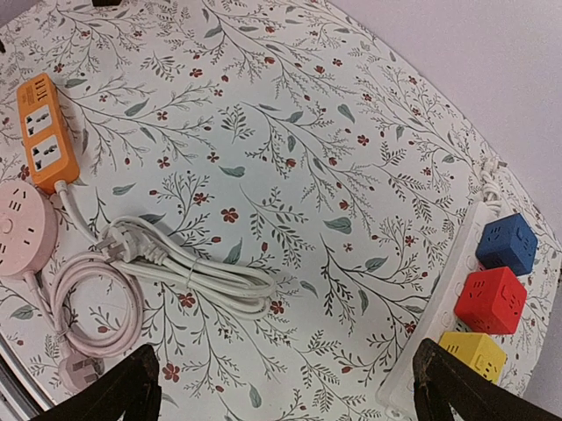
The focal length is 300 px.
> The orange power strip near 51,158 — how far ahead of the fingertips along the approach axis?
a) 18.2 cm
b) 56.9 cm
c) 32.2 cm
a
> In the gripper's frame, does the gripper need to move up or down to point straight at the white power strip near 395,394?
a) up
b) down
b
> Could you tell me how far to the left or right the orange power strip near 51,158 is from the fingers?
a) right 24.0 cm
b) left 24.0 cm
b
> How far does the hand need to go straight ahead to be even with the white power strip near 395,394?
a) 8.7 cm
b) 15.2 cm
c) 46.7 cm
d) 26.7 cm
a
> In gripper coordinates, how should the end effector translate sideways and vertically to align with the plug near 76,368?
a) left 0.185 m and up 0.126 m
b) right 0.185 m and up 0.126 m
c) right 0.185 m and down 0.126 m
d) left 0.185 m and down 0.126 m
d
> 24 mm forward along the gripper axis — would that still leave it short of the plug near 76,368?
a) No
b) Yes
b
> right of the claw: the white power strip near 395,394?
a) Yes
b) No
a
